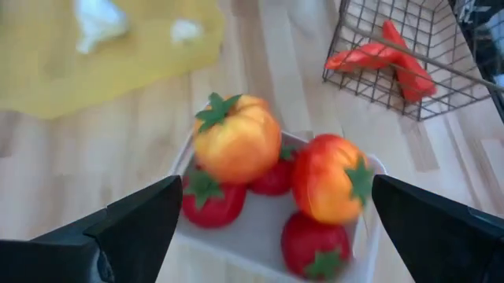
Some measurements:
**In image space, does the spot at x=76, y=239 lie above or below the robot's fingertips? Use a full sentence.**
The spot at x=76, y=239 appears below the robot's fingertips in the image.

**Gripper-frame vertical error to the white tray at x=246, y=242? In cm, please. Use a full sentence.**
For the arm to point straight at the white tray at x=246, y=242, its up/down shift in the tool frame is 14.4 centimeters down.

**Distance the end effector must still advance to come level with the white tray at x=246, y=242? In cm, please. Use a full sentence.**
To be level with the white tray at x=246, y=242, the gripper must still advance 13.2 centimeters.

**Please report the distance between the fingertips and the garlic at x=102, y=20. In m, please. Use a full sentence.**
The gap between the jaw tips and the garlic at x=102, y=20 is about 0.317 meters.

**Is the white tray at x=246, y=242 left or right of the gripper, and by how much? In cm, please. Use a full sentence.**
Taken left-right from the claw, the white tray at x=246, y=242 is located 2.0 centimeters left.

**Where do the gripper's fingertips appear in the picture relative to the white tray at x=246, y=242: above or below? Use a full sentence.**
The gripper's fingertips appear above the white tray at x=246, y=242 in the picture.

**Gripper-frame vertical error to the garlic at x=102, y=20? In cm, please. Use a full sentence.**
The up/down offset of the garlic at x=102, y=20 from the tool axis, in gripper coordinates, is 9.2 centimeters up.

